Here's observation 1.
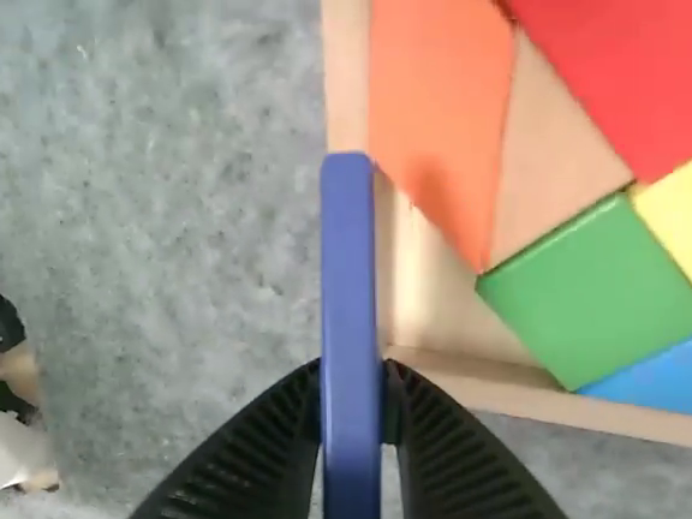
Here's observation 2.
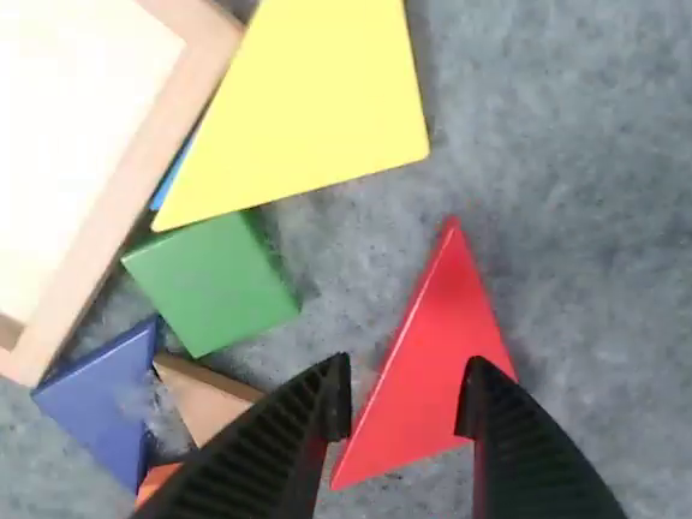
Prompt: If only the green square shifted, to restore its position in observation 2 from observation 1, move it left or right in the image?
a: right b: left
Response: b

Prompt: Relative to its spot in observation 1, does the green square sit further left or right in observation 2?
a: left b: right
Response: a

